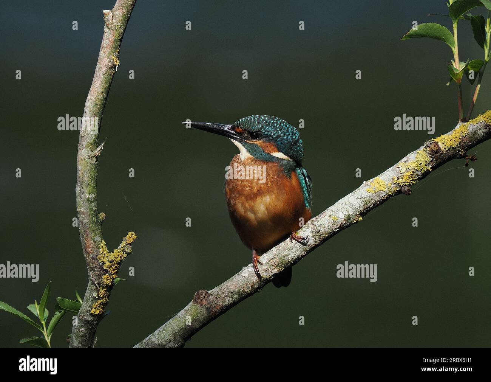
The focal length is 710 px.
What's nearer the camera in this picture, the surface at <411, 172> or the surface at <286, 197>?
Looks like the surface at <411, 172>.

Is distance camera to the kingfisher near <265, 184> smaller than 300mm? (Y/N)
N

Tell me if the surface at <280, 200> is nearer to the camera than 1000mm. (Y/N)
Y

